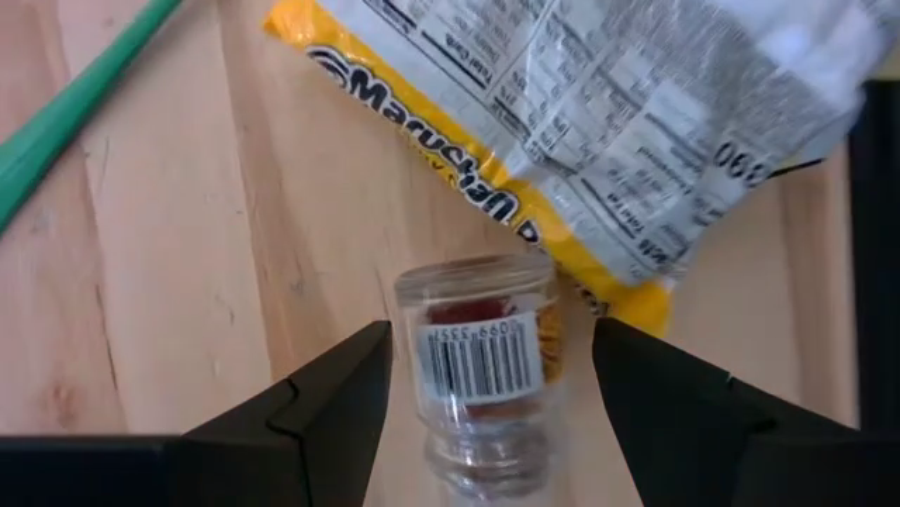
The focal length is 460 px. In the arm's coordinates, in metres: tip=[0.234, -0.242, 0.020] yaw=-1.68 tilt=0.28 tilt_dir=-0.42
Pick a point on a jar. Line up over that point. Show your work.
Jar: at (480, 326)
Going straight down, the gripper lands at: (495, 337)
Offset right in the picture ~ -0.006 m
Offset up in the picture ~ 0.005 m
Picture right, in the arm's axes = (cos(yaw), sin(yaw)) = (cos(-1.68), sin(-1.68)) = (-0.109, -0.994)
Picture up, in the arm's axes = (-sin(yaw), cos(yaw)) = (0.994, -0.109)
Move = offset right * picture right + offset up * picture up = -0.006 * (-0.109, -0.994) + 0.005 * (0.994, -0.109) = (0.006, 0.005) m
New position = tip + move = (0.234, -0.242) + (0.006, 0.005) = (0.240, -0.237) m
Distance to move = sqrt(0.006**2 + 0.005**2) = 0.008 m
Lined up before moving (within 0.02 m)? 0.008 < 0.02, so yes
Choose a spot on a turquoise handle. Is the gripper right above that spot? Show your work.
Turquoise handle: at (38, 141)
Going straight down, the gripper lands at: (495, 337)
Offset right in the picture ~ -0.126 m
Offset up in the picture ~ 0.052 m
Picture right, in the arm's axes = (cos(yaw), sin(yaw)) = (cos(-1.68), sin(-1.68)) = (-0.109, -0.994)
Picture up, in the arm's axes = (-sin(yaw), cos(yaw)) = (0.994, -0.109)
Move = offset right * picture right + offset up * picture up = -0.126 * (-0.109, -0.994) + 0.052 * (0.994, -0.109) = (0.065, 0.120) m
New position = tip + move = (0.234, -0.242) + (0.065, 0.120) = (0.299, -0.122) m
Distance to move = sqrt(0.065**2 + 0.120**2) = 0.136 m
Lined up (within 0.02 m)? 0.136 >= 0.02, so no
